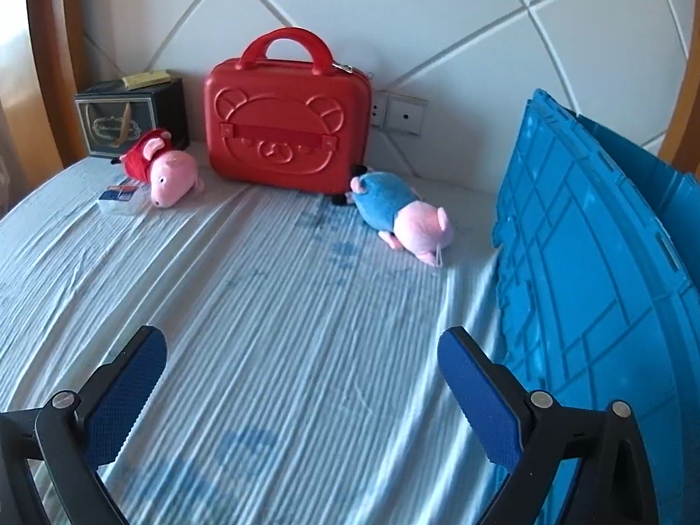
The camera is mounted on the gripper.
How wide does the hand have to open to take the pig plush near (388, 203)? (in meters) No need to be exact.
about 0.09 m

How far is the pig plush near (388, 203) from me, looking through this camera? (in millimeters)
about 510 mm

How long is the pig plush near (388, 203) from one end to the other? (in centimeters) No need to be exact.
about 18 cm

